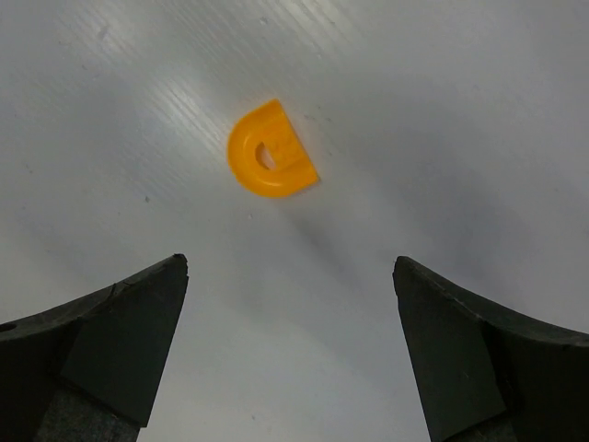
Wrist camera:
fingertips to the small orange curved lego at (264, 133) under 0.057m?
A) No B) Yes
A) No

